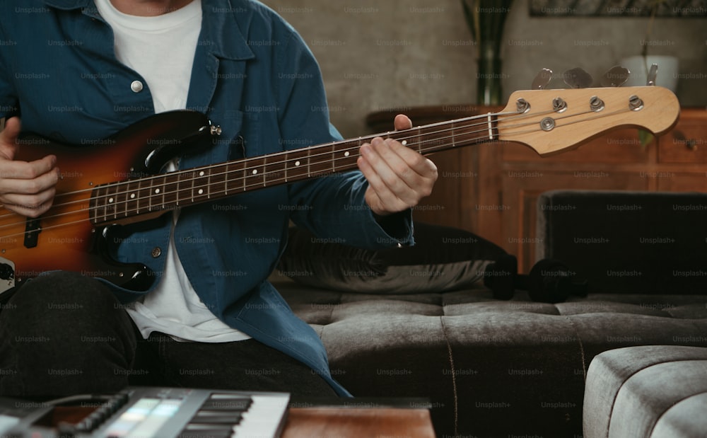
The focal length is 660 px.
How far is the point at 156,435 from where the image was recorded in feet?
1.80

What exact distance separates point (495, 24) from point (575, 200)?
1.34 m

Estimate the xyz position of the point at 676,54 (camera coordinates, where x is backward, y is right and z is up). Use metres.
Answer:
(-3.30, 1.63, 0.83)

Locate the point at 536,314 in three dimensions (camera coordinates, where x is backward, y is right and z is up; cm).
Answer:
(-154, 43, -22)

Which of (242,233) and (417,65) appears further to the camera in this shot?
(417,65)

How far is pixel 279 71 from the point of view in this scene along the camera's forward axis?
119 cm

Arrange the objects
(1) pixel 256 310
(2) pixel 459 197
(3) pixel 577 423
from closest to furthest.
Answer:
(1) pixel 256 310 < (3) pixel 577 423 < (2) pixel 459 197

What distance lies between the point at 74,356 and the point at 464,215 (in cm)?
226

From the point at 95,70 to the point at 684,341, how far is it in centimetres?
128

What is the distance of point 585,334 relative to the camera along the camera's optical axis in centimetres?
137

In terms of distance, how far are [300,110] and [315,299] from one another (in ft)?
2.72

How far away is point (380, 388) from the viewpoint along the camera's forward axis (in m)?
1.30

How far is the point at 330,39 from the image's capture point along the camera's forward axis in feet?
10.8

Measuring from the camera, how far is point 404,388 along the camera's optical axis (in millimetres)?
1303

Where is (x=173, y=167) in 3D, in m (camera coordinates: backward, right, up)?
(-1.09, -0.30, 0.09)

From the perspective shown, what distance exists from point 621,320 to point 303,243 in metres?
0.96

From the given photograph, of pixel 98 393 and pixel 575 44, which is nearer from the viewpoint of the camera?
pixel 98 393

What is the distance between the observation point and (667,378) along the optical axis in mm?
966

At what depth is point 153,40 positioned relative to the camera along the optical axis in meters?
1.13

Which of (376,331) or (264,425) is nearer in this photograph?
(264,425)

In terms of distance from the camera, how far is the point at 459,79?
3.29 metres

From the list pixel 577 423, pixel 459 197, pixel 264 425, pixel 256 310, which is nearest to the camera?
pixel 264 425

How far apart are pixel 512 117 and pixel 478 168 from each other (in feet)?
6.29
